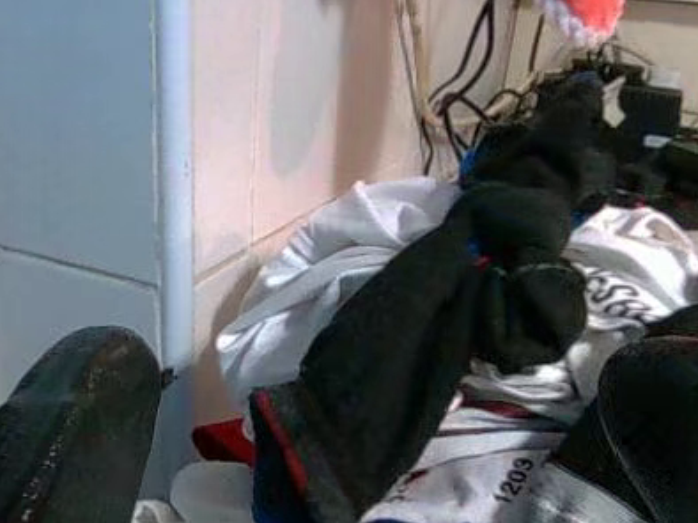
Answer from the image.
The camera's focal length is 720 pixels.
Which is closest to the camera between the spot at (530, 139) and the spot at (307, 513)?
The spot at (307, 513).
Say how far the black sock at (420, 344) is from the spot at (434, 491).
5 cm.
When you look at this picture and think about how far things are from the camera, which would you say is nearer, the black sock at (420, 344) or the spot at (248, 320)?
The black sock at (420, 344).
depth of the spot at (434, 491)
22 cm.
